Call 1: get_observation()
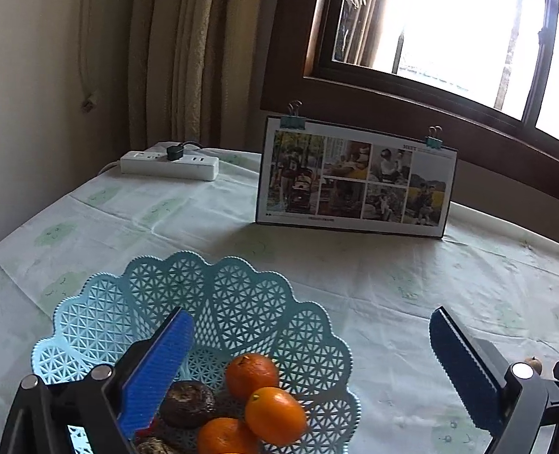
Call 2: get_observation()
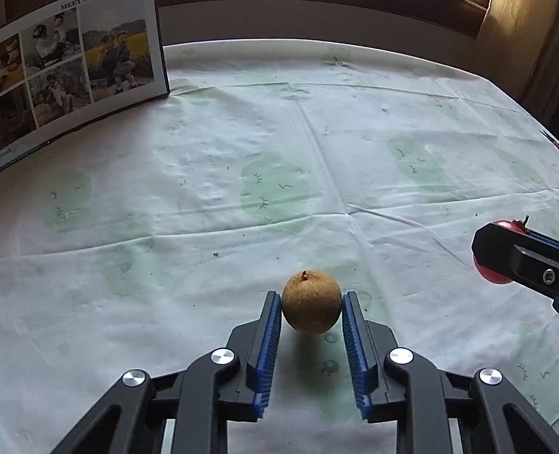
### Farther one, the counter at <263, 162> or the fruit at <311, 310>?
counter

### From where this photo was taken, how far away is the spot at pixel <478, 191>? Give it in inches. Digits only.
8.1

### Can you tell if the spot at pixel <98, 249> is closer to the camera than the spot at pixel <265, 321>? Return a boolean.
false

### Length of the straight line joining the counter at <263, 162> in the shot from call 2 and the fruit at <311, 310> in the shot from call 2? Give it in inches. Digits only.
4.8

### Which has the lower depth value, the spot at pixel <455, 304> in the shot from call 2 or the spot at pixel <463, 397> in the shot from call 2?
spot at pixel <463, 397> in the shot from call 2

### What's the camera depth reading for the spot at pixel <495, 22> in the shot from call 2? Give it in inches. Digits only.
20.4

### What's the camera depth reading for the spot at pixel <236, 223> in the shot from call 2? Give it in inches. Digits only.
6.7

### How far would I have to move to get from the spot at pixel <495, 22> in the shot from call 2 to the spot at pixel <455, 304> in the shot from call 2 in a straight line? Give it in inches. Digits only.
35.2

